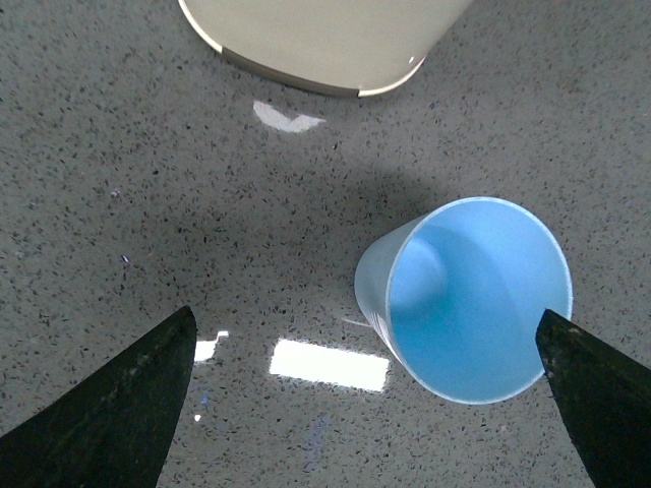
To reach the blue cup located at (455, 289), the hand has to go right.
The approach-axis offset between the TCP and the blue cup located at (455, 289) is 11 cm.
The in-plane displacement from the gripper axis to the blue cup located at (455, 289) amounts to 6 cm to the right and 6 cm down.
